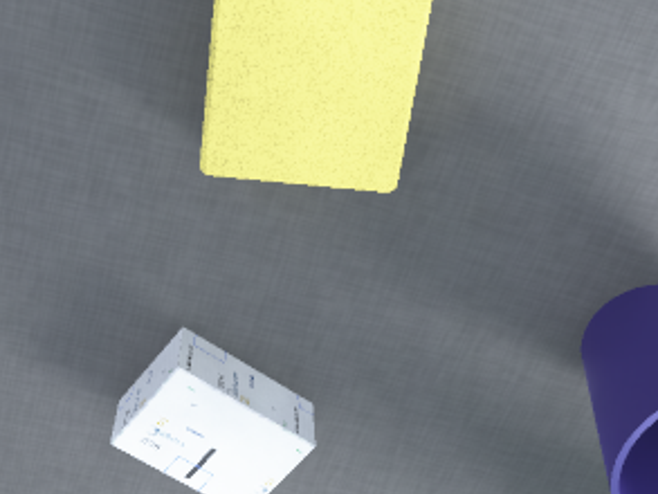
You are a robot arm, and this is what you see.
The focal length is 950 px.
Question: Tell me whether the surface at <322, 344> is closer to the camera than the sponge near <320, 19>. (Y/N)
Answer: N

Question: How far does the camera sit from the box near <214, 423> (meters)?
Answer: The depth is 0.411 m.

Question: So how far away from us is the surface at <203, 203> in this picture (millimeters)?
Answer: Depth: 389 mm.

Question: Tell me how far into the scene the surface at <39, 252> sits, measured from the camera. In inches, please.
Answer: It's 15.6 in away.

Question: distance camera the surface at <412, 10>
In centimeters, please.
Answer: 32.3 cm.

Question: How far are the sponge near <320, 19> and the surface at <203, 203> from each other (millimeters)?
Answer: Roughly 103 mm.

